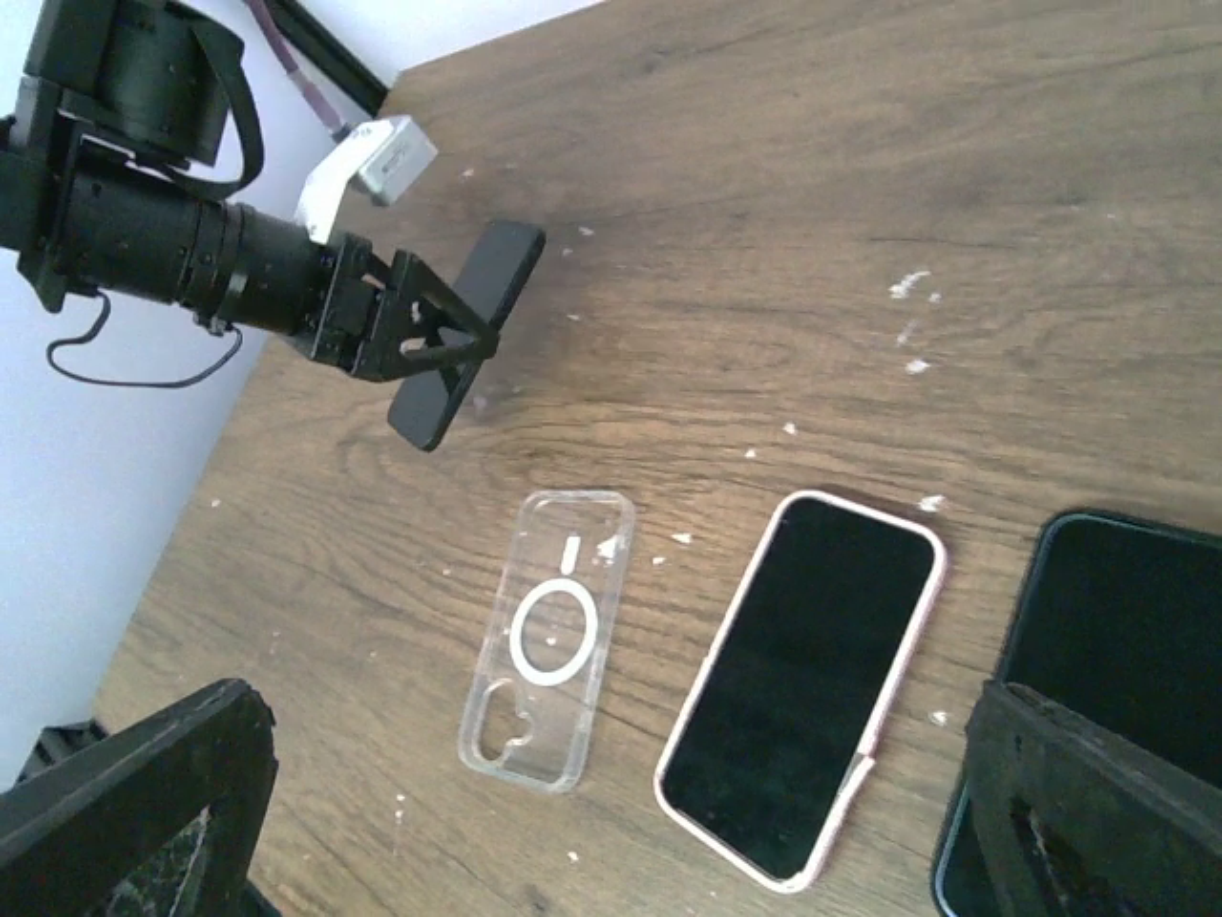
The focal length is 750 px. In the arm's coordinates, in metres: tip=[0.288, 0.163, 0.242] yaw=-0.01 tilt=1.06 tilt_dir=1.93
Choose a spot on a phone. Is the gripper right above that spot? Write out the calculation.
Phone: at (766, 763)
Where the gripper would land: (964, 822)
Error right in the picture ≈ -0.069 m
Error up in the picture ≈ 0.023 m
Picture right, in the arm's axes = (cos(yaw), sin(yaw)) = (cos(-0.01), sin(-0.01)) = (1.000, -0.010)
Picture up, in the arm's axes = (-sin(yaw), cos(yaw)) = (0.010, 1.000)
Move = error right × picture right + error up × picture up = -0.069 × (1.000, -0.010) + 0.023 × (0.010, 1.000) = (-0.069, 0.024) m
Goal = tip + move = (0.288, 0.163) + (-0.069, 0.024) = (0.219, 0.187) m
Length of the move = √((-0.069)² + 0.024²) = 0.073 m
Lined up (within 0.02 m)? 0.073 ≥ 0.02, so no
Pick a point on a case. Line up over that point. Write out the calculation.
Case: at (558, 597)
Where the gripper would land: (964, 822)
Error right in the picture ≈ -0.183 m
Error up in the picture ≈ 0.117 m
Picture right, in the arm's axes = (cos(yaw), sin(yaw)) = (cos(-0.01), sin(-0.01)) = (1.000, -0.010)
Picture up, in the arm's axes = (-sin(yaw), cos(yaw)) = (0.010, 1.000)
Move = error right × picture right + error up × picture up = -0.183 × (1.000, -0.010) + 0.117 × (0.010, 1.000) = (-0.182, 0.119) m
Goal = tip + move = (0.288, 0.163) + (-0.182, 0.119) = (0.106, 0.282) m
Length of the move = √((-0.182)² + 0.119²) = 0.217 m
Lined up already (within 0.02 m)? 0.217 ≥ 0.02, so no
